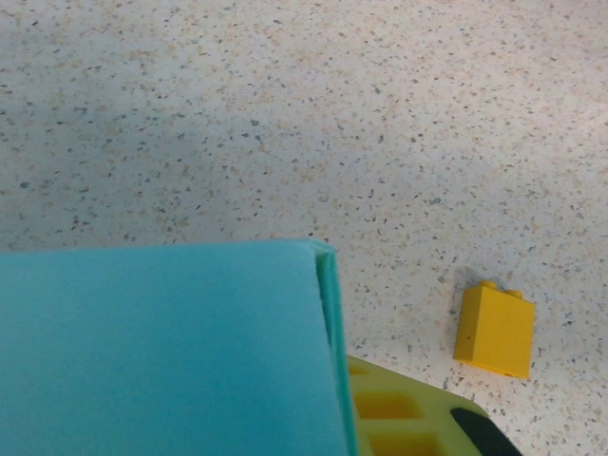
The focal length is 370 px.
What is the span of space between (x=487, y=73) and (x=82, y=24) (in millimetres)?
243

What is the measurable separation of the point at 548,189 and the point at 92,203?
258mm

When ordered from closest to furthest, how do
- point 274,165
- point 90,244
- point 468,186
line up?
point 90,244
point 274,165
point 468,186

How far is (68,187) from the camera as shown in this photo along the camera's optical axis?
168mm

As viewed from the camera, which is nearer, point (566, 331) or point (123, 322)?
point (123, 322)

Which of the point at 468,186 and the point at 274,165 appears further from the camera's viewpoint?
the point at 468,186

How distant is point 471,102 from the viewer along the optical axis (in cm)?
23.6

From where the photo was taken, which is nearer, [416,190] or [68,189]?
[68,189]

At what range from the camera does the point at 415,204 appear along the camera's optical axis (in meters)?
0.207

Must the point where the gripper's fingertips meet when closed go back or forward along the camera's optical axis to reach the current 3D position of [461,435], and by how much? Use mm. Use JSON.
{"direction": "back", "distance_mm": 37}

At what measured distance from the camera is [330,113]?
0.688ft

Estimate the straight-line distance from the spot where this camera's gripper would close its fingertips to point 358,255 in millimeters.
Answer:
104

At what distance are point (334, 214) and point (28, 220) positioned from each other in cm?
14.0

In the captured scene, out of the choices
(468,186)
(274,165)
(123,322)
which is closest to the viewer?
(123,322)

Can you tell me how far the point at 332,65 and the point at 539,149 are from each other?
0.144m

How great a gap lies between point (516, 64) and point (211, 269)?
28.4 centimetres

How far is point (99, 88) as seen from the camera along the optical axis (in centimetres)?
18.3

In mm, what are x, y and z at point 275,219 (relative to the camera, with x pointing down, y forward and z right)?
(-6, 186, -15)

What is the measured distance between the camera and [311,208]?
19.2 centimetres

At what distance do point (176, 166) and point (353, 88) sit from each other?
0.366ft

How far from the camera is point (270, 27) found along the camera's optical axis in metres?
0.216

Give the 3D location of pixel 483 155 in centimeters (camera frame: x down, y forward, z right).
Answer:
(-4.7, 22.7, 10.9)

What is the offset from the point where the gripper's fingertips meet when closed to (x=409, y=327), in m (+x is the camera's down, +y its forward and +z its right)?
(0.014, 0.095, 0.051)

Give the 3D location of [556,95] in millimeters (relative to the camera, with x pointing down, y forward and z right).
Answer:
(-94, 255, 174)

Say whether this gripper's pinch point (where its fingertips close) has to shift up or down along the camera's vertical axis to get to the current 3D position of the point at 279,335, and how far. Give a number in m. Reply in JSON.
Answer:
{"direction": "up", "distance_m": 0.020}

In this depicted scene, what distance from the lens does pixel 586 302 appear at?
21.6cm

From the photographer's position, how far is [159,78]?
0.630ft
